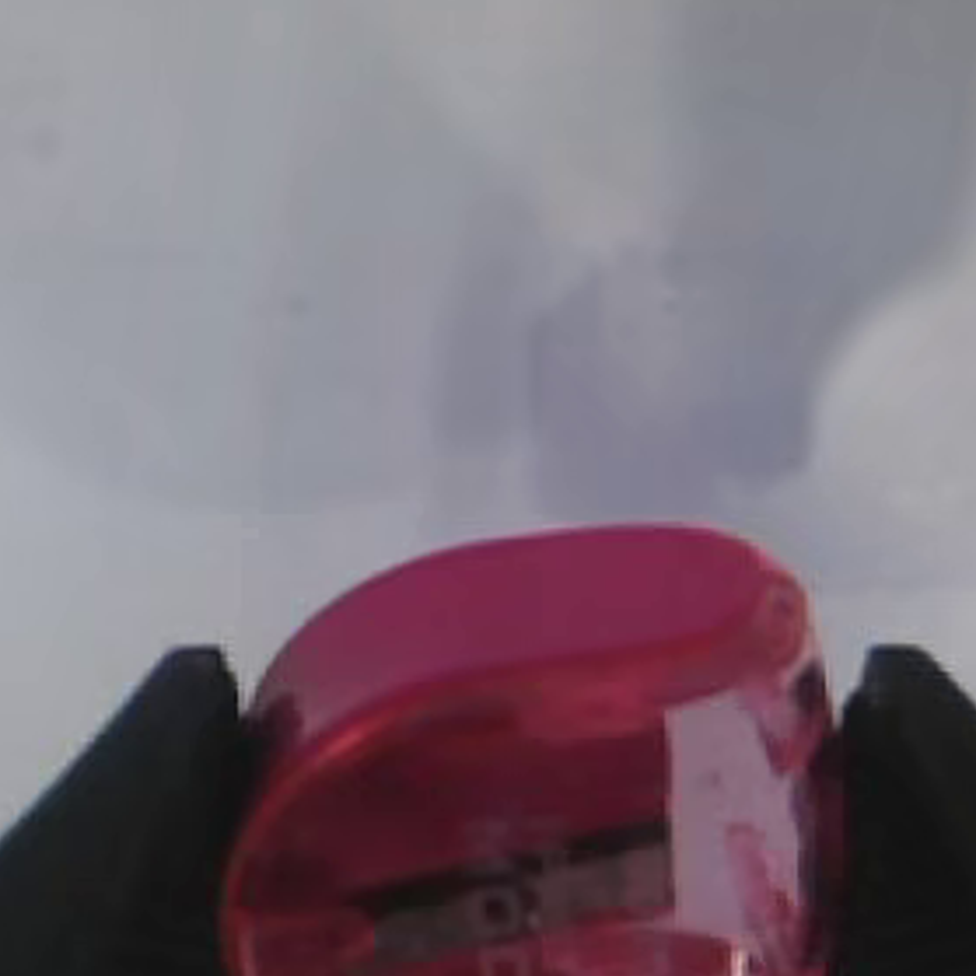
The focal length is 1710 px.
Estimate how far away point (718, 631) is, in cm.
10.5
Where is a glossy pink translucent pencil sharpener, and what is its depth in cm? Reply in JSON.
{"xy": [529, 883], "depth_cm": 10.9}
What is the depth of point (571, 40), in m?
0.133
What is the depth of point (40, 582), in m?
0.154
